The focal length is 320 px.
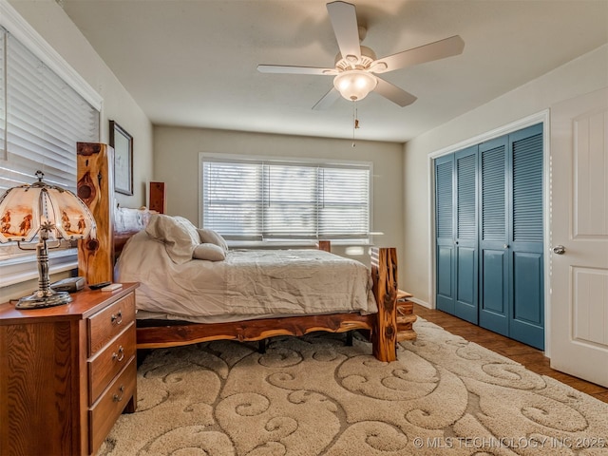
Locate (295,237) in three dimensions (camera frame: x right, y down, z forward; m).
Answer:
(-0.12, 0.13, 4.68)

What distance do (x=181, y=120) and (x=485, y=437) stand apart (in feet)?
13.8

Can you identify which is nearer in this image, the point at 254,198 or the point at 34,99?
the point at 34,99

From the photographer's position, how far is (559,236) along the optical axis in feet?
8.00

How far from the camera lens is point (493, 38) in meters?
2.27

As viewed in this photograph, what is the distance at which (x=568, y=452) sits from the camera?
150cm

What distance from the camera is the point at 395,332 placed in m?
2.52

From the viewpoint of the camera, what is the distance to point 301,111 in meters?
3.69

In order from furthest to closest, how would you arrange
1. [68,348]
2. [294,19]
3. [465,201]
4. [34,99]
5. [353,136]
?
[353,136], [465,201], [294,19], [34,99], [68,348]

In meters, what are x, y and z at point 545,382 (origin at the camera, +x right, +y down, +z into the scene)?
(1.66, 1.06, 2.20)

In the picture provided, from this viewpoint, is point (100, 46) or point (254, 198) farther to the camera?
point (254, 198)

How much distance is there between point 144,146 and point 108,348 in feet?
9.83

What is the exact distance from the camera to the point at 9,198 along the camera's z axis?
4.11ft

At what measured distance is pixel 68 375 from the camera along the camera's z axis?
1.24 metres

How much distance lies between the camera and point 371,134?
462 cm

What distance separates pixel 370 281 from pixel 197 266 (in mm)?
1317

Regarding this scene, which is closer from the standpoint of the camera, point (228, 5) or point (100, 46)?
point (228, 5)

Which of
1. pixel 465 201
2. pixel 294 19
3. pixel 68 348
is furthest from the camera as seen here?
pixel 465 201

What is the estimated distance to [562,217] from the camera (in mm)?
2416

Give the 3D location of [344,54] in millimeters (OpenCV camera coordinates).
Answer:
(244, -1049, 1938)

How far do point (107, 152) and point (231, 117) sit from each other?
86.3 inches

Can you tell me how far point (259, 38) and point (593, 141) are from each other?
246 cm

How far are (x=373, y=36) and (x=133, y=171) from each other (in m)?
2.69
